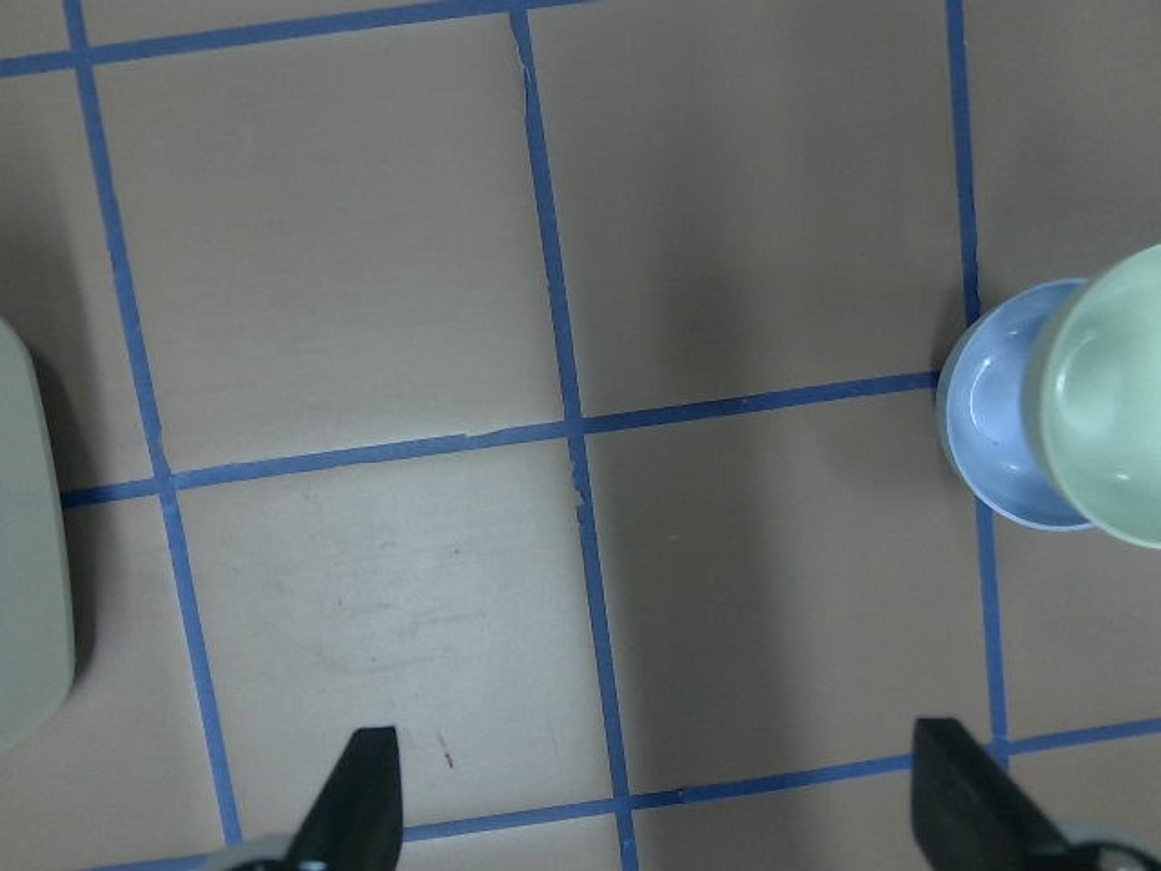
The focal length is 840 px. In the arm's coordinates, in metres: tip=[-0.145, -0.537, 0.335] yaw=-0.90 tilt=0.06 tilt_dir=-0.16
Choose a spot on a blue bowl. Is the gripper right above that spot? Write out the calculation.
Blue bowl: pixel (982, 380)
Where the gripper would land: (587, 492)
Error right in the image ≈ 0.226 m
Error up in the image ≈ 0.062 m
Image right, in the arm's axes = (cos(yaw), sin(yaw)) = (cos(-0.90), sin(-0.90)) = (0.622, -0.783)
Image up, in the arm's axes = (-sin(yaw), cos(yaw)) = (0.783, 0.622)
Move = error right × image right + error up × image up = 0.226 × (0.622, -0.783) + 0.062 × (0.783, 0.622) = (0.189, -0.138) m
Target = tip + move = (-0.145, -0.537) + (0.189, -0.138) = (0.044, -0.675) m
Distance to move = √(0.189² + (-0.138)²) = 0.234 m
Lined up (within 0.02 m)? 0.234 ≥ 0.02, so no
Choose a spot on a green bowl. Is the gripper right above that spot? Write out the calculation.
Green bowl: pixel (1094, 367)
Where the gripper would land: (587, 492)
Error right in the image ≈ 0.280 m
Error up in the image ≈ 0.069 m
Image right, in the arm's axes = (cos(yaw), sin(yaw)) = (cos(-0.90), sin(-0.90)) = (0.622, -0.783)
Image up, in the arm's axes = (-sin(yaw), cos(yaw)) = (0.783, 0.622)
Move = error right × image right + error up × image up = 0.280 × (0.622, -0.783) + 0.069 × (0.783, 0.622) = (0.228, -0.176) m
Target = tip + move = (-0.145, -0.537) + (0.228, -0.176) = (0.083, -0.713) m
Distance to move = √(0.228² + (-0.176)²) = 0.288 m
Lined up (within 0.02 m)? 0.288 ≥ 0.02, so no
